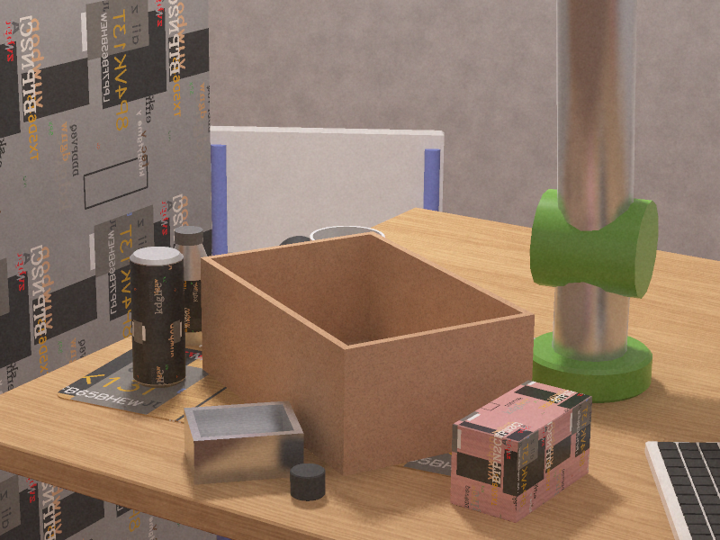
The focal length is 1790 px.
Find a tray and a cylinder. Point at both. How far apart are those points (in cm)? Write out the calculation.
Tray: pixel (242, 442), depth ~ 156.9 cm
Cylinder: pixel (307, 481), depth ~ 154.0 cm
Offset across the image ~ 6.5 cm
Depth offset = 156.9 - 154.0 = 2.9 cm
Total distance = sqrt(offset across the image**2 + depth offset**2) = sqrt(6.5**2 + 2.9**2) = 7.1 cm
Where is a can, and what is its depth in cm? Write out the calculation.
Position in the image: (157, 317)
Edges: (156, 246), (160, 387)
Size in pixels = sqrt((160 - 156)**2 + (387 - 246)**2) = 141 px
Physical size ~ 14.0 cm
Depth = focal length * physical size / size in pixels = 1790 * 14.0 / 141 = 177.7 cm
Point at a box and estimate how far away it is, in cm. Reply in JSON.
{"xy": [520, 450], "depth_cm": 149.0}
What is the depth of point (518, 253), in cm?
223.9
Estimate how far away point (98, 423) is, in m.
1.706
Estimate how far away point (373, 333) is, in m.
1.913
